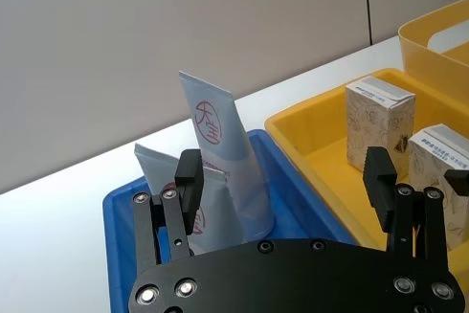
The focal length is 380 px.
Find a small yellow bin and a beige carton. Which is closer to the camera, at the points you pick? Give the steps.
Small yellow bin: at (310, 132), depth ≈ 44.8 cm
Beige carton: at (380, 109), depth ≈ 34.9 cm
Comparison: 34.9 < 44.8
Closer to the camera: beige carton
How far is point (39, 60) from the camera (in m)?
0.45
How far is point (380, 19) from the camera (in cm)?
69.2
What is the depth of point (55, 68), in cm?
45.8
